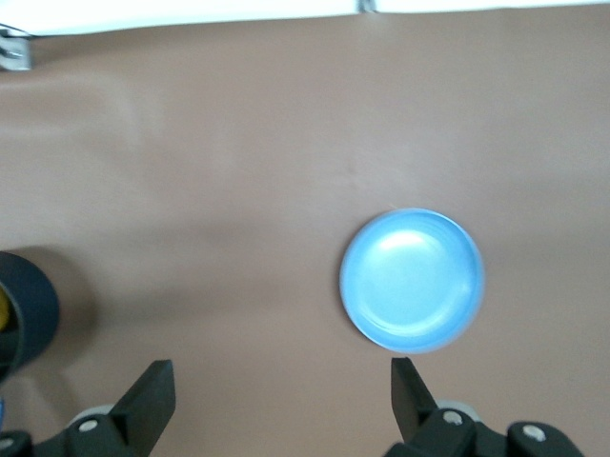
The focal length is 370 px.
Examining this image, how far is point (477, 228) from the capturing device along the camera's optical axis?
1.742 feet

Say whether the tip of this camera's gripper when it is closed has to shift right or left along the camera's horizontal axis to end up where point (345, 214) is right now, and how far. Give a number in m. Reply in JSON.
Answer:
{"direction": "right", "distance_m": 0.064}

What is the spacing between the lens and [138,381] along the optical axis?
0.422ft

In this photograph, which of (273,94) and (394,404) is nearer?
(394,404)

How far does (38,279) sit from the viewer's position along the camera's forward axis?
46.6 cm

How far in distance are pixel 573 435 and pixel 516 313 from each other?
216 mm

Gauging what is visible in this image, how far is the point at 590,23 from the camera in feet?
1.71

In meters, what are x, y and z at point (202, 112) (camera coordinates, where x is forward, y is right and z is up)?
(0.489, -0.139, 0.156)

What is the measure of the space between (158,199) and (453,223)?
0.40m

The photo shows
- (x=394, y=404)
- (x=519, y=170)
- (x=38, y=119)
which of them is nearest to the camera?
(x=394, y=404)

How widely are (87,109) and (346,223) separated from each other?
373 millimetres

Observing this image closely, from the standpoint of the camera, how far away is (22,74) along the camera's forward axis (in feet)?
1.52

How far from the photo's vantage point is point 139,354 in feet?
1.65

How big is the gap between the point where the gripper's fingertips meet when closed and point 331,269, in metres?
0.36

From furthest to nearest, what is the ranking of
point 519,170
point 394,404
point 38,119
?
point 519,170 → point 38,119 → point 394,404

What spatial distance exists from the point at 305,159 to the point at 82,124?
294mm

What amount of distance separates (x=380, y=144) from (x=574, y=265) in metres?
0.34

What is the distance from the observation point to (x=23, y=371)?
49.2cm

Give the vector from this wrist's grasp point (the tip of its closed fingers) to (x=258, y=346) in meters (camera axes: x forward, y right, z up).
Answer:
(0.353, -0.057, -0.103)

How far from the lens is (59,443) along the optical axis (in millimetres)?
99

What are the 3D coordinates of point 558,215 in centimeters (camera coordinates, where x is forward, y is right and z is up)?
(53.9, 36.9, 2.1)

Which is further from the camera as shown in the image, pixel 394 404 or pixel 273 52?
pixel 273 52

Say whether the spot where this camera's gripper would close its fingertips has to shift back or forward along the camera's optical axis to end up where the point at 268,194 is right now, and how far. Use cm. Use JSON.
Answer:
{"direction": "forward", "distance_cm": 34.0}

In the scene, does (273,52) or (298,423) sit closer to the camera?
(273,52)

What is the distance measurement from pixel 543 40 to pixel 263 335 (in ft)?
1.89

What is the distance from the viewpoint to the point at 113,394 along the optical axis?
503mm

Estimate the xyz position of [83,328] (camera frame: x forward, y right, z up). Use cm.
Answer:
(49.6, -30.4, -13.4)
